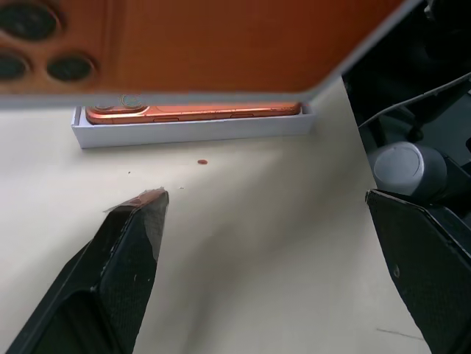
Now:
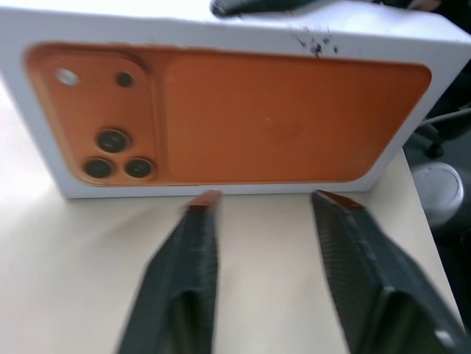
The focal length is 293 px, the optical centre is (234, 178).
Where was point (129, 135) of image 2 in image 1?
moved
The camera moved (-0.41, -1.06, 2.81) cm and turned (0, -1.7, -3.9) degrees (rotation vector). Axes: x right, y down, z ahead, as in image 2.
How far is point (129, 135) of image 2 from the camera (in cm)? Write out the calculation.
Same point in image 1: it moved, so can't triangulate
Estimated depth: about 13.0 cm
